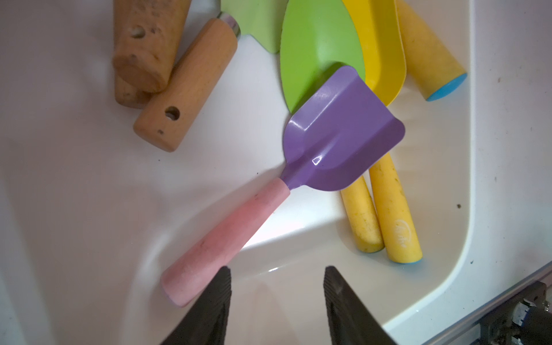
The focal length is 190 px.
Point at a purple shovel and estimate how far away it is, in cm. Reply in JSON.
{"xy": [343, 130], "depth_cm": 15.6}
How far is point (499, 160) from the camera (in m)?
0.286
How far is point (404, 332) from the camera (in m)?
0.235
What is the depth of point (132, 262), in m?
0.126
